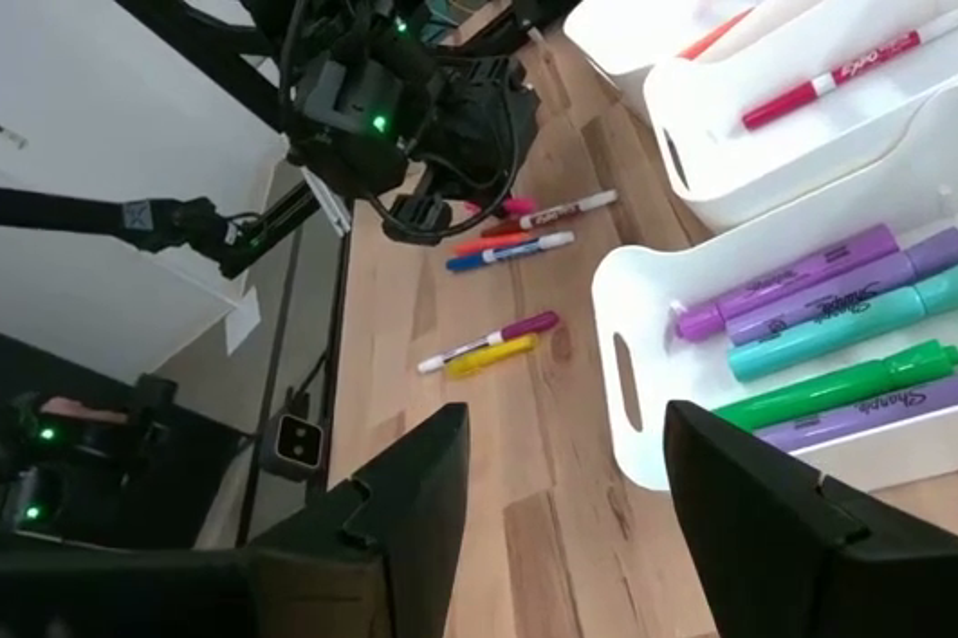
Robot, is the orange marker at [497, 242] under 20 cm from your finger tips? Return a boolean.
Answer: False
what's the side-to-side gap from the fingers to the purple marker at [946, 249]
Give it in centimetres.
Answer: 19.0 cm to the right
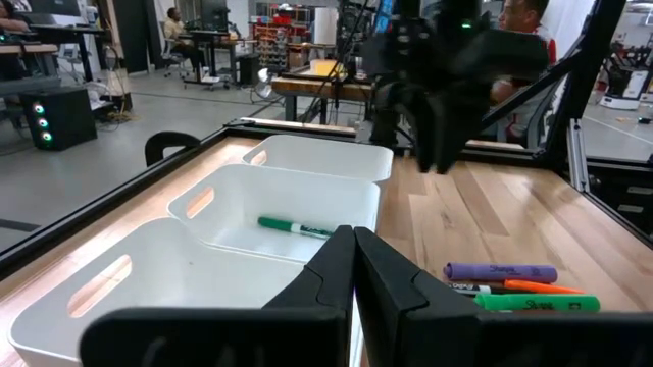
Robot, is the purple highlighter at [459, 271] under 70 cm from your finger tips? Return a boolean.
Answer: True
what's the side-to-side gap from the fingers to the green marker at [284, 225]
Give it in centimetres.
Answer: 6.7 cm to the left
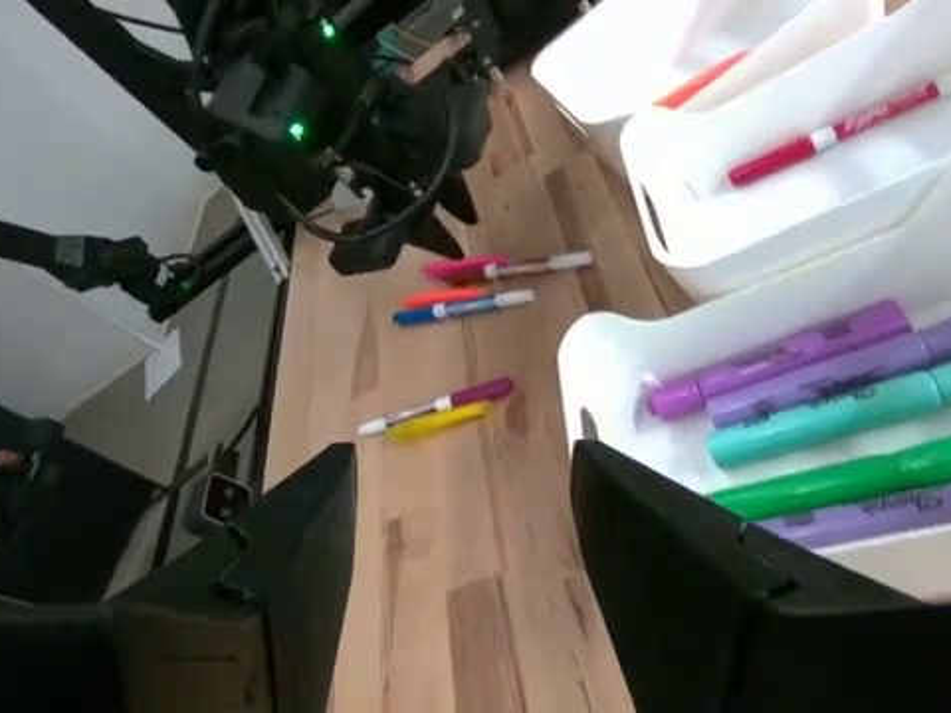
Robot, is the orange marker at [426, 298] under 90 cm from your finger tips? Return a boolean.
Answer: True
what's the side-to-side gap from the fingers to the red marker at [809, 145]
Give it in centimetres.
Answer: 22.1 cm to the right
